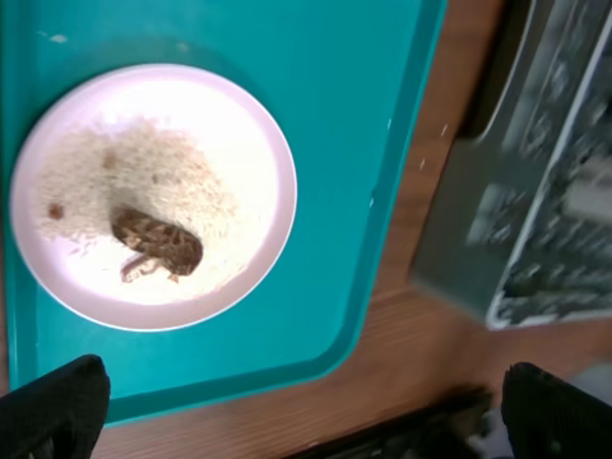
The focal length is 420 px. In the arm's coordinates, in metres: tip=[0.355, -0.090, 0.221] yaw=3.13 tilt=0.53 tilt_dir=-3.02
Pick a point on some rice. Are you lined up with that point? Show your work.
Rice: at (143, 167)
Going straight down, the gripper lands at: (140, 173)
Error right in the image ≈ 0.003 m
Error up in the image ≈ 0.003 m
Image right, in the arm's axes = (cos(yaw), sin(yaw)) = (cos(3.13), sin(3.13)) = (-1.000, 0.012)
Image up, in the arm's axes = (-sin(yaw), cos(yaw)) = (-0.012, -1.000)
Move = error right * image right + error up * image up = 0.003 * (-1.000, 0.012) + 0.003 * (-0.012, -1.000) = (-0.003, -0.003) m
Target = tip + move = (0.355, -0.090) + (-0.003, -0.003) = (0.352, -0.093) m
Length of the move = sqrt((-0.003)^2 + (-0.003)^2) = 0.004 m
Lined up (within 0.02 m)? 0.004 < 0.02, so yes
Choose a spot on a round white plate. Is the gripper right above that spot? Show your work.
Round white plate: at (162, 91)
Going straight down, the gripper lands at: (140, 173)
Error right in the image ≈ 0.020 m
Error up in the image ≈ 0.049 m
Image right, in the arm's axes = (cos(yaw), sin(yaw)) = (cos(3.13), sin(3.13)) = (-1.000, 0.012)
Image up, in the arm's axes = (-sin(yaw), cos(yaw)) = (-0.012, -1.000)
Move = error right * image right + error up * image up = 0.020 * (-1.000, 0.012) + 0.049 * (-0.012, -1.000) = (-0.021, -0.049) m
Target = tip + move = (0.355, -0.090) + (-0.021, -0.049) = (0.334, -0.139) m
Length of the move = sqrt((-0.021)^2 + (-0.049)^2) = 0.053 m
Lined up (within 0.02 m)? 0.053 >= 0.02, so no
